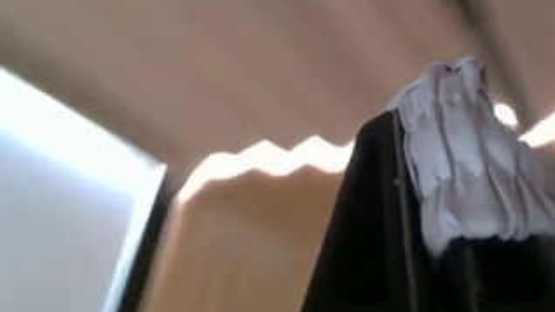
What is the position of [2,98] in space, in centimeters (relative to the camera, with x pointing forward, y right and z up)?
(146.4, -64.6, 13.8)

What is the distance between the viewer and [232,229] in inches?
65.61

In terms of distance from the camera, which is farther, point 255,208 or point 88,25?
point 255,208

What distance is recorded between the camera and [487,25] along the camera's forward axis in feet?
3.010

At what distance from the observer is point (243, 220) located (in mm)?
1660

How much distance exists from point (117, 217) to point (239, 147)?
1.406 ft

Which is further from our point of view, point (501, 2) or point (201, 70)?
point (201, 70)

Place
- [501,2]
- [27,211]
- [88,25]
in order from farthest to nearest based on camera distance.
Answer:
[27,211] > [88,25] > [501,2]

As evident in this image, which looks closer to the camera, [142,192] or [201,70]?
[201,70]

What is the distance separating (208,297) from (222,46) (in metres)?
0.757

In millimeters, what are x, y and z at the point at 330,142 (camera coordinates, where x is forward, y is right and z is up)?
(1422, 133, 37)

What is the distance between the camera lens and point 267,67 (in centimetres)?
118.6

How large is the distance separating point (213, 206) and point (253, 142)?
329 mm

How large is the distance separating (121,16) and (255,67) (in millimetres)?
270

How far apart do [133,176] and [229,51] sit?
719mm

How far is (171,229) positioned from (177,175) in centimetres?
16.9

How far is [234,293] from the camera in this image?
1.554 m

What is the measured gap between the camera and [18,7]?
46.96 inches

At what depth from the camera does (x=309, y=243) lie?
4.816 feet

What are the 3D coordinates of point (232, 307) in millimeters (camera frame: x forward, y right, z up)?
(1536, -115, -400)

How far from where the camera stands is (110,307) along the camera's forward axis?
167.8 centimetres

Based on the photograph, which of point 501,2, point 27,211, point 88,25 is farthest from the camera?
point 27,211

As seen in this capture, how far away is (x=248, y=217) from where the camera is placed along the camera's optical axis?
5.410 ft
